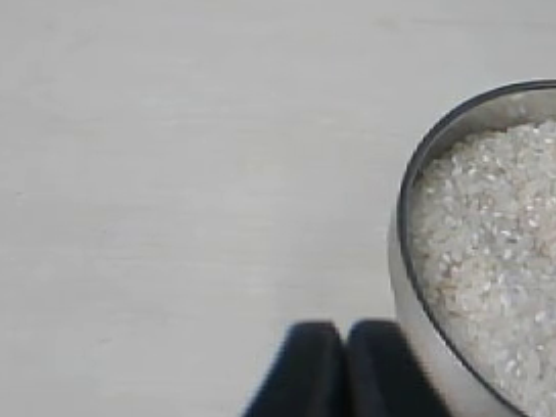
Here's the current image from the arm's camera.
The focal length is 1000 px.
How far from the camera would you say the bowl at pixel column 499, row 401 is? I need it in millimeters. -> About 245 mm.
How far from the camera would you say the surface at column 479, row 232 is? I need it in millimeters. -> About 295 mm.
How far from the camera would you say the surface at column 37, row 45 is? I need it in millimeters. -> About 378 mm.
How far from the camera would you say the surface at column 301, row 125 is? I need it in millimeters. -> About 375 mm.
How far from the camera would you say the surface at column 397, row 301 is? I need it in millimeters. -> About 275 mm.
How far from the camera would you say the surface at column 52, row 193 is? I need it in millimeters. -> About 340 mm.
